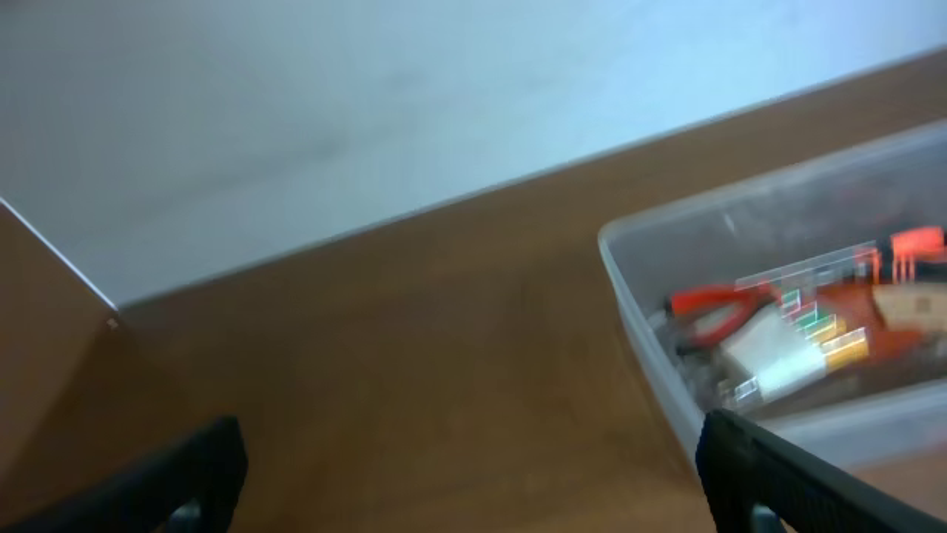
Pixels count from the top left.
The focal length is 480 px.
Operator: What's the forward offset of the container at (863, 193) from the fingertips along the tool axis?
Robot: 29.1 centimetres
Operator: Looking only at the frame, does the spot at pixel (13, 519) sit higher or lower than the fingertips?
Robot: lower
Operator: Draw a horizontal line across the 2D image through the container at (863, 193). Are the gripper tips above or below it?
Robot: below
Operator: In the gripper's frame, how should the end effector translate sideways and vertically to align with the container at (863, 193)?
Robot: right by 30.4 centimetres and down by 4.0 centimetres
